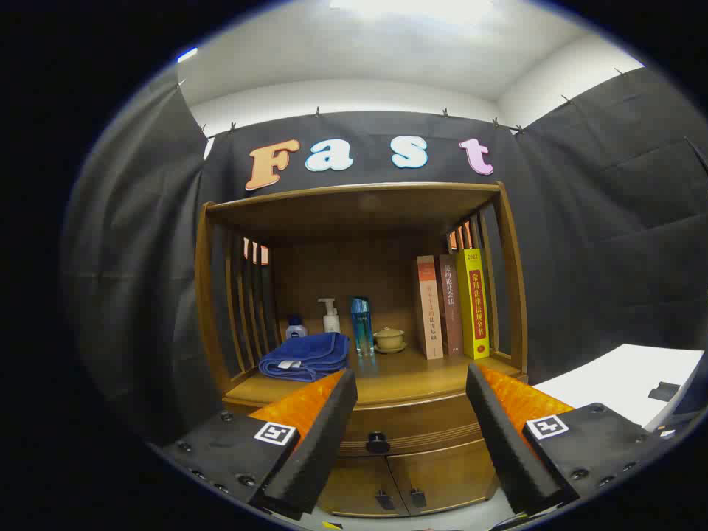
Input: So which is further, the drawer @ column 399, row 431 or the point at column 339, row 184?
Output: The point at column 339, row 184
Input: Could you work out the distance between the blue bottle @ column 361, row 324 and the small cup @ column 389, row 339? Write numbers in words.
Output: Nine centimetres
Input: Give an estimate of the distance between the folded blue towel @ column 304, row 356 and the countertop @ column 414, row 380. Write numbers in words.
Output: Twenty-four centimetres
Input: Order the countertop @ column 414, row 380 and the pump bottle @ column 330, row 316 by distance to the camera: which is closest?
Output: The countertop
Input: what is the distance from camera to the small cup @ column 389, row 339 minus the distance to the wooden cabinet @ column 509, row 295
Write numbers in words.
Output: Twenty-six centimetres
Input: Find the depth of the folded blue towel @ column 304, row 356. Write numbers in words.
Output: Fifty centimetres
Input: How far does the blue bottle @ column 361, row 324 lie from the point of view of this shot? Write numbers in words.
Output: Sixty-seven centimetres
